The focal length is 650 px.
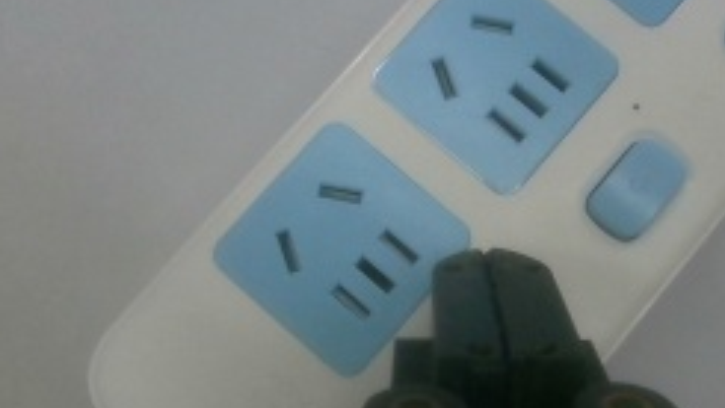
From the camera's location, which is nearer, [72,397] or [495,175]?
[495,175]

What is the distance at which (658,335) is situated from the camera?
0.134 m

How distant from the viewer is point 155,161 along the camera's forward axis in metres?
0.153

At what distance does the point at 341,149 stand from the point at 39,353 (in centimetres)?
8.4

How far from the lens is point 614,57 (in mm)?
117

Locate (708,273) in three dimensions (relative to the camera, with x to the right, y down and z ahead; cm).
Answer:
(7.8, 1.5, 13.6)

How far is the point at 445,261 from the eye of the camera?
0.367 ft

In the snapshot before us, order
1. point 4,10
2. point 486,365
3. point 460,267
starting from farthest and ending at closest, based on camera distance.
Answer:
1. point 4,10
2. point 460,267
3. point 486,365

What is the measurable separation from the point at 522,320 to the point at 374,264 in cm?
3.9

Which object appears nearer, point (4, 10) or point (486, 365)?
point (486, 365)

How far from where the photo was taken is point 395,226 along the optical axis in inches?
4.51

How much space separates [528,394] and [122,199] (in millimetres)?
110

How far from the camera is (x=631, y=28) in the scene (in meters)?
0.118

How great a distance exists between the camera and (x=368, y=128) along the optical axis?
119mm

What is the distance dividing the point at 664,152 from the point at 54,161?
13.1 cm

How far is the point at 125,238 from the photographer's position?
15.0 cm

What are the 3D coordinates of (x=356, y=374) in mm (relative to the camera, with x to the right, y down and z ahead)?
(-1, 29, 110)

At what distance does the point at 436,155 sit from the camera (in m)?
0.116

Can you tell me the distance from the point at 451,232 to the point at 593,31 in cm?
4.6

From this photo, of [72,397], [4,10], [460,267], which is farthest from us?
[4,10]

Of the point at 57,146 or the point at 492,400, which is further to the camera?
the point at 57,146

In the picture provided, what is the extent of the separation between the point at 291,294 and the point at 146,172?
0.058 metres

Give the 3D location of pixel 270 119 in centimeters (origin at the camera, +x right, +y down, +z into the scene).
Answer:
(-2.0, -1.9, 15.3)
